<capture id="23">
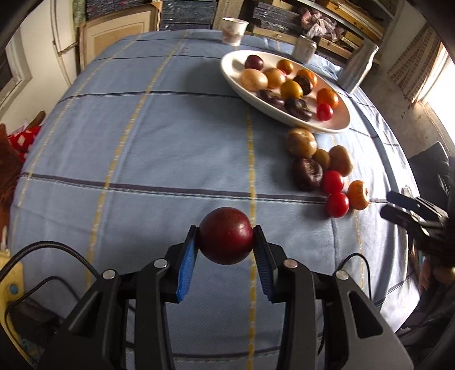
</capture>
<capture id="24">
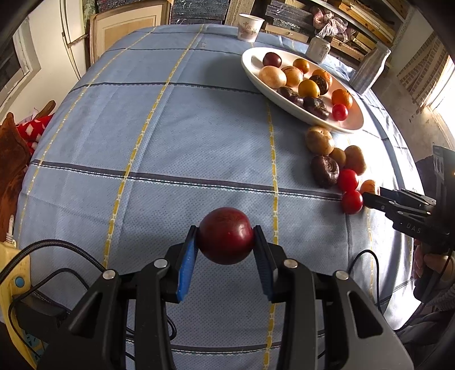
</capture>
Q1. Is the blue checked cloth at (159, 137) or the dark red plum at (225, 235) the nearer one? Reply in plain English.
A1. The dark red plum is the nearer one.

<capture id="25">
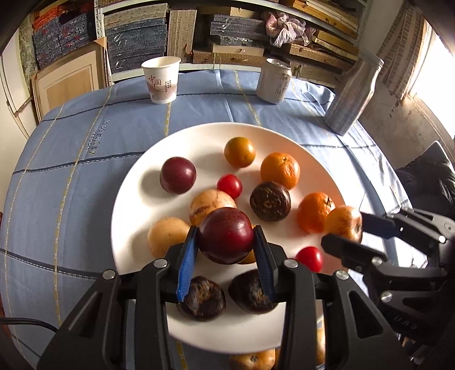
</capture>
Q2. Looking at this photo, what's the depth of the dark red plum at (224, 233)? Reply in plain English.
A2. It's roughly 10.2 cm from the lens.

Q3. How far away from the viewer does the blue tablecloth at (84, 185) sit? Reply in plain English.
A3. Around 18.5 cm.

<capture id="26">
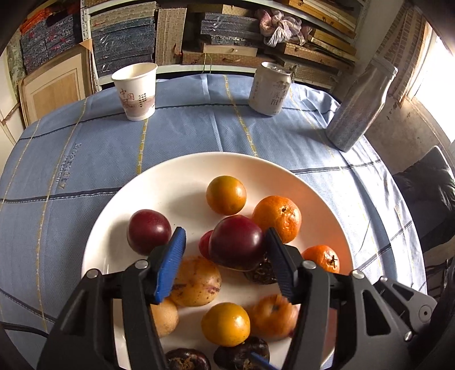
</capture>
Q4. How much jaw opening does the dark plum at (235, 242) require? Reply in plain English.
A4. Best guess: 3.7 cm.

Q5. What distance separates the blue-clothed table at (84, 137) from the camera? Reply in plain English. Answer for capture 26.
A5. Its depth is about 21.6 cm.

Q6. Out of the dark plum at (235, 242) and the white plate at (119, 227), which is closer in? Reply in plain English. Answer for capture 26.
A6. the dark plum

